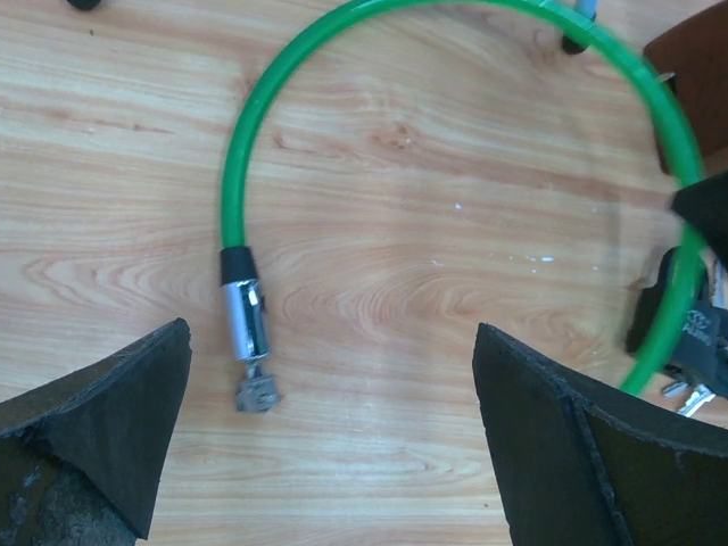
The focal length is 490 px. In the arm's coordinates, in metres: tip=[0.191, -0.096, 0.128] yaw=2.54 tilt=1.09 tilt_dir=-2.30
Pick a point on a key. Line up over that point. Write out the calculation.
Key: pixel (703, 395)
Spot straight below the gripper: (273, 349)
Offset right in the picture ≈ 0.292 m
Offset up in the picture ≈ -0.025 m
Picture right, in the arm's axes = (cos(yaw), sin(yaw)) = (cos(2.54), sin(2.54)) = (-0.824, 0.566)
Picture up, in the arm's axes = (-sin(yaw), cos(yaw)) = (-0.566, -0.824)
Move = offset right × picture right + offset up × picture up = 0.292 × (-0.824, 0.566) + (-0.025) × (-0.566, -0.824) = (-0.226, 0.186) m
New position = tip + move = (0.191, -0.096) + (-0.226, 0.186) = (-0.035, 0.090) m
Length of the move = √((-0.226)² + 0.186²) = 0.293 m
Lined up to begin with (within 0.02 m)? 0.293 ≥ 0.02, so no
